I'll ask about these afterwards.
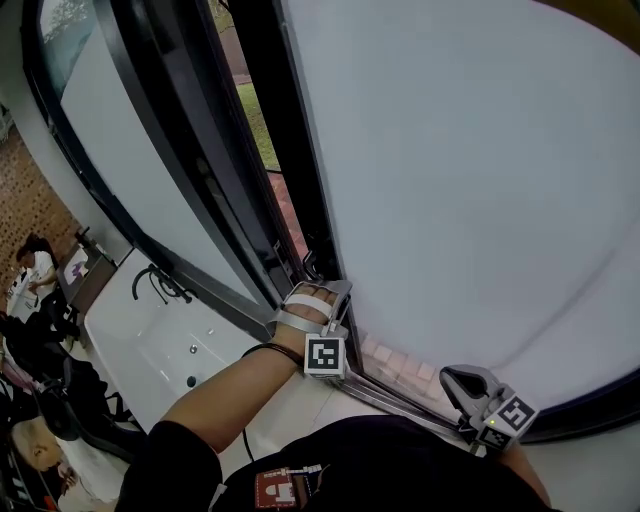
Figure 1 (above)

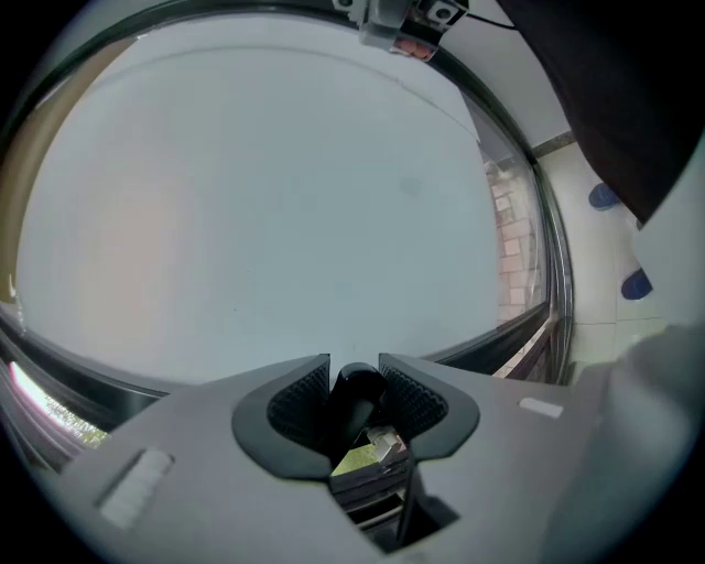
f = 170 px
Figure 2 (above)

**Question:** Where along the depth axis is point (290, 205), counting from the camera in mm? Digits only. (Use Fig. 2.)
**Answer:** 377

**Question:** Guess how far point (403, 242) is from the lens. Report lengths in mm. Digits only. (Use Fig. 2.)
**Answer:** 479

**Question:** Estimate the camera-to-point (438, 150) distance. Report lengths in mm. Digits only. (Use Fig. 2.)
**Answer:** 544

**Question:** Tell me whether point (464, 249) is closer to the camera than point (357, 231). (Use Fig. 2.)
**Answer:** No.

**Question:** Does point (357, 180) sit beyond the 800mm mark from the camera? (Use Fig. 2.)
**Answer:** No.

